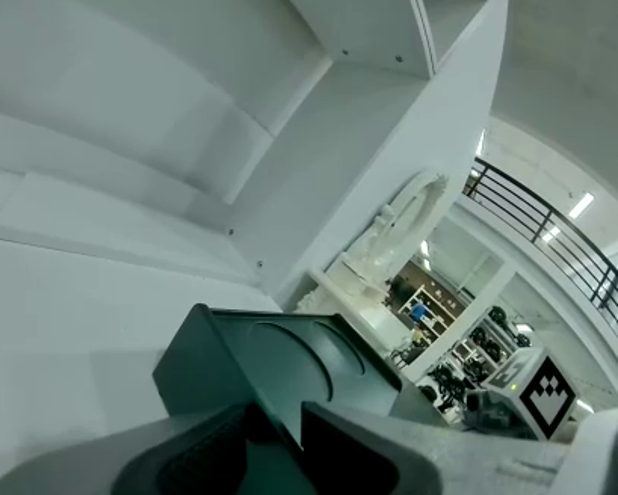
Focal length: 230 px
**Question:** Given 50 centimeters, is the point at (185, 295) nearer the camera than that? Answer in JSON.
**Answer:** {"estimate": true}

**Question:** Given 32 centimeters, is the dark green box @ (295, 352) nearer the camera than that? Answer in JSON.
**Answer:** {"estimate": true}

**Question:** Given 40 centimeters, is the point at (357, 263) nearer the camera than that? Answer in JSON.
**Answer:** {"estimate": false}

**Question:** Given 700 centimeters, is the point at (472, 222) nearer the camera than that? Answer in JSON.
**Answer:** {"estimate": true}

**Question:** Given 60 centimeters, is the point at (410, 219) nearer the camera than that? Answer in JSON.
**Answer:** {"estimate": false}

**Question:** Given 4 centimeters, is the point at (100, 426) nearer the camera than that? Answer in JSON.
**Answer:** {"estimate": false}

